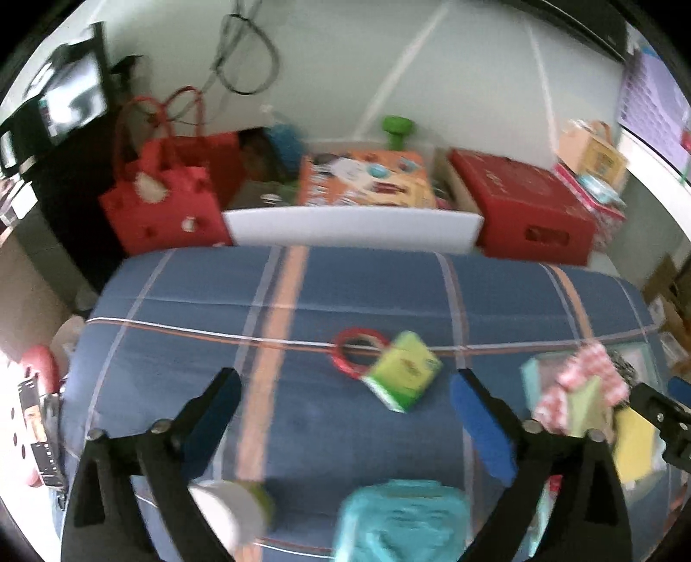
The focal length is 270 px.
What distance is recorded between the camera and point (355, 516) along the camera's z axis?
4.62 inches

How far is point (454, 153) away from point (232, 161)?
1.621 feet

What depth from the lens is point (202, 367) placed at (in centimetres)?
25.9

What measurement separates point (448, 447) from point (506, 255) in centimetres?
39.3

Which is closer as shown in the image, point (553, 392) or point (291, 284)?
point (553, 392)

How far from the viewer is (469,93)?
0.434 metres

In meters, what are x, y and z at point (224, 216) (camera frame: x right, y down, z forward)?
(-0.195, -0.132, 0.389)

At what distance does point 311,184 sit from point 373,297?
259 mm

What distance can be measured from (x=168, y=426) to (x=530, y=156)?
85.3 centimetres

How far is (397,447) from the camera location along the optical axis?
0.213m

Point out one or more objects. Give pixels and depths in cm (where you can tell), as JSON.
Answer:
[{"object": "green tissue pack", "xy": [404, 371], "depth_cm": 23.1}, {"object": "blue plaid cover", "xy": [345, 281], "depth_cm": 33.4}, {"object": "red ring", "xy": [341, 360]}, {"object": "white roll", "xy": [233, 509], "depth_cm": 11.0}]

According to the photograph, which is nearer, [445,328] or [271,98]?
[445,328]

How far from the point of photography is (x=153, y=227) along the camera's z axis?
0.407 metres

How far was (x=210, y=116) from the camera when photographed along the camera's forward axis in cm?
47.4

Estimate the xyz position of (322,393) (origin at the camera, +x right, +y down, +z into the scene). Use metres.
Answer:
(-0.021, 0.094, 0.247)

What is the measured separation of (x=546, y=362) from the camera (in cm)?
24.5

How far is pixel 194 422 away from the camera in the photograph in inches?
2.67

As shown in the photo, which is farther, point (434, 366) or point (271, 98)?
point (271, 98)
